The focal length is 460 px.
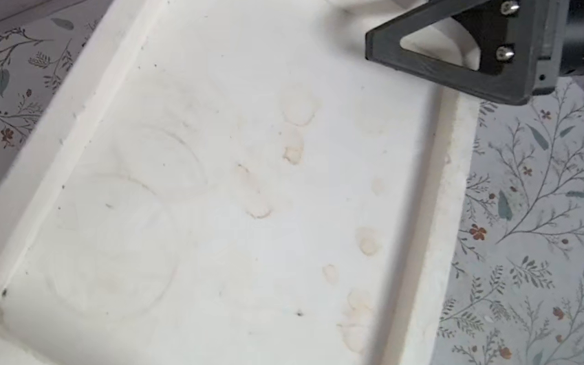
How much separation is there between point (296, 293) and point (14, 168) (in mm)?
138

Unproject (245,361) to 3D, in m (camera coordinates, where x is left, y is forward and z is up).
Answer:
(0.021, 0.207, -0.073)

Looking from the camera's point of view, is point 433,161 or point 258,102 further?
point 433,161

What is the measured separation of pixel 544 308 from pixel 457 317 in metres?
0.10

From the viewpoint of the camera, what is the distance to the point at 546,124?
0.67 metres

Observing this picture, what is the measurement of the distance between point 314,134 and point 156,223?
98 millimetres

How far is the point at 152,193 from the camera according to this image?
0.676 ft

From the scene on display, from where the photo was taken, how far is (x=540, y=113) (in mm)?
668

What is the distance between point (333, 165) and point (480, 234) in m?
0.37

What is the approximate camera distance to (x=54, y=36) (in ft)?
1.51

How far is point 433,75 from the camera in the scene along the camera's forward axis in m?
0.27

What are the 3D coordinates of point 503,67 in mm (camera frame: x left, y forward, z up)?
(-98, 277, 54)

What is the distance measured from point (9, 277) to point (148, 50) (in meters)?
0.12

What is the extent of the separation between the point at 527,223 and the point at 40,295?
0.55 meters

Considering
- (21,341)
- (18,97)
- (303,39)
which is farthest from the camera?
(18,97)

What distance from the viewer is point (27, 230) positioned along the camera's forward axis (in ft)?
0.54

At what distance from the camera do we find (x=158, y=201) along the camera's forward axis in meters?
0.21

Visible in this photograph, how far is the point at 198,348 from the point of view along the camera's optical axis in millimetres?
198

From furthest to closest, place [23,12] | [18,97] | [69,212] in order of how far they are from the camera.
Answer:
[23,12] → [18,97] → [69,212]

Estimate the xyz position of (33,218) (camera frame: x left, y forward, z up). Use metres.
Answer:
(0.103, 0.167, -0.014)

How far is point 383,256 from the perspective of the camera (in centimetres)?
25.7

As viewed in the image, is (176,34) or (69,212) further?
(176,34)

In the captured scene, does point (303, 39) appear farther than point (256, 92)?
Yes
